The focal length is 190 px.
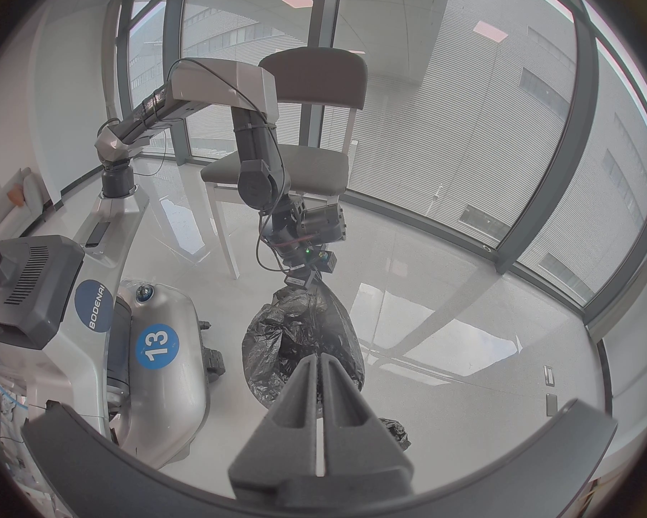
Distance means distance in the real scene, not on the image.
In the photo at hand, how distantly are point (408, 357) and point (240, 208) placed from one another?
1124 millimetres

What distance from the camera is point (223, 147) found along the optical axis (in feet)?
4.239

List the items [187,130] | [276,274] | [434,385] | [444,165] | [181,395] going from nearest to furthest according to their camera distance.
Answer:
[181,395] < [434,385] < [276,274] < [444,165] < [187,130]

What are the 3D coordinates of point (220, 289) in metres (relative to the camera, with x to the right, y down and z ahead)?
(-0.393, 0.118, 0.647)

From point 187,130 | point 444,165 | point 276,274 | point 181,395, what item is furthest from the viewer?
point 187,130

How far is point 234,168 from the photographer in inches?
15.61

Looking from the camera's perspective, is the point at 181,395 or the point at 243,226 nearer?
the point at 181,395

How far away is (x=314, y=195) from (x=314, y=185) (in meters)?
0.023

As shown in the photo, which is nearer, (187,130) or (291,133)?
(291,133)

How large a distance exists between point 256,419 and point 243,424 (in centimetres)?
4.0

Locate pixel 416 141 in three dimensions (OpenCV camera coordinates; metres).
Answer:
(0.537, -0.664, 0.890)

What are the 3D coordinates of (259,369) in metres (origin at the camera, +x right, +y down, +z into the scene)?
(-0.113, 0.197, 0.290)

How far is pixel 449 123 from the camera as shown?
75.1 centimetres

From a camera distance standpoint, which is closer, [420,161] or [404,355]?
[404,355]

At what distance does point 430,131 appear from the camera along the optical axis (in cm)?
82.4

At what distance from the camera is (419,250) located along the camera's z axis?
98.3 centimetres

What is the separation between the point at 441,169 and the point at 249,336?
123.7 cm

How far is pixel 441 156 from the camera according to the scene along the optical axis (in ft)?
2.897

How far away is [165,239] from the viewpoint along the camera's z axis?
77.3 centimetres

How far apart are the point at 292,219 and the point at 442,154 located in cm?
108.8

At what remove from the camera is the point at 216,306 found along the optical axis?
1.961ft

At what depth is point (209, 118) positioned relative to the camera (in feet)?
3.797

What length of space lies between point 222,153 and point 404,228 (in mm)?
1560
